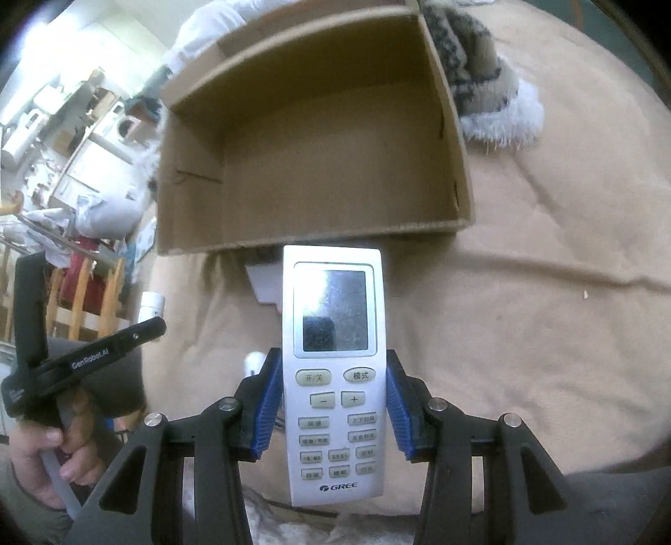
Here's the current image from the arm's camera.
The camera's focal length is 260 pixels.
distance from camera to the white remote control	4.1 inches
